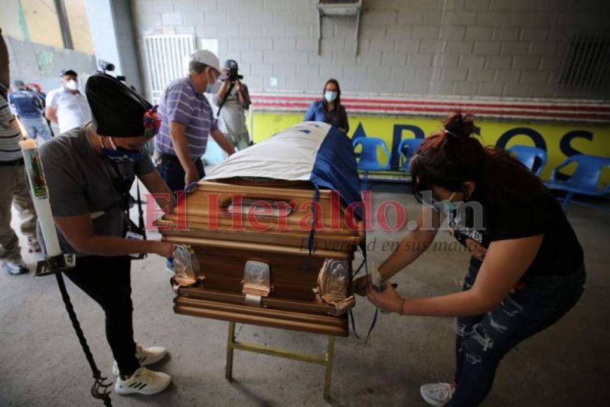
* **the white candle measured length:** 0.3 m
* **nearer item, the white sneaker at (143, 382) vs the white candle:** The white candle
